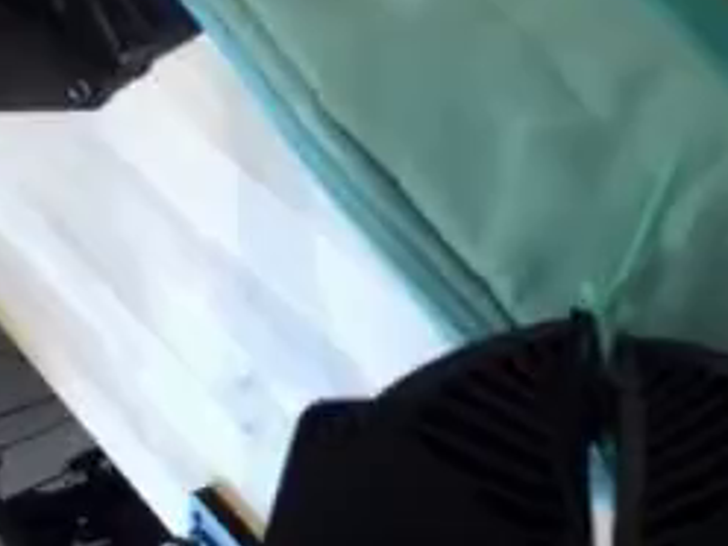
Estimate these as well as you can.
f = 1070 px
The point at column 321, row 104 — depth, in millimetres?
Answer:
229
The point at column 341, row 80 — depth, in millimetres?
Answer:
229
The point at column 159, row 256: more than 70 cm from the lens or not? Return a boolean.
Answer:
false
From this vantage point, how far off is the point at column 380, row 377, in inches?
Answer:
17.0
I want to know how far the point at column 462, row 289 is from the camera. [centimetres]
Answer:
21.3
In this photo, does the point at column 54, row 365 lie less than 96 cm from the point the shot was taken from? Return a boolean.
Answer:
true
